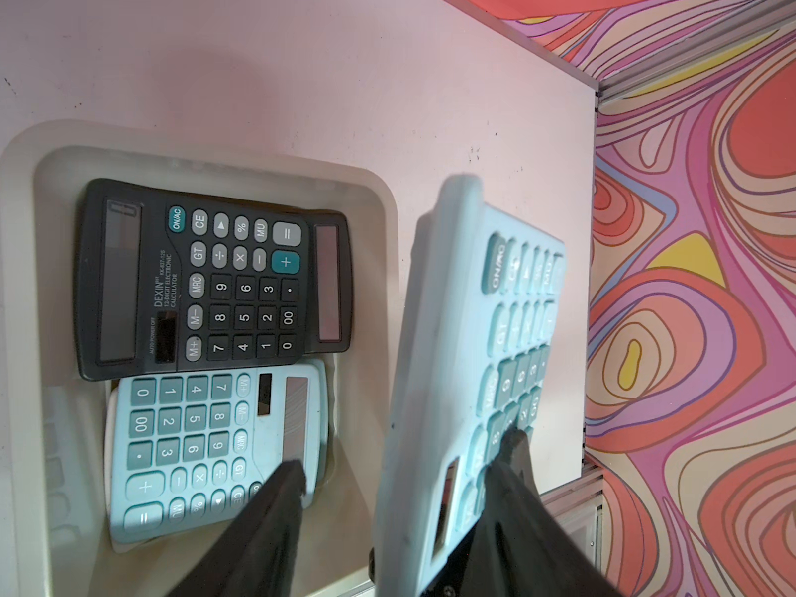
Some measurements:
Q: Suppose a hand presses on the camera-view left side of the light blue calculator located at column 208, row 430 and shoves it sideways; will the light blue calculator located at column 208, row 430 go toward the gripper or away from the gripper?
A: toward the gripper
Q: Which side of the light blue calculator located at column 208, row 430 is its far side from the gripper, right or left, as the camera sees it?
A: left
Q: To line up the gripper with the black calculator located at column 215, row 282, which way, right or left, should the gripper be moved in the camera's view?
A: left
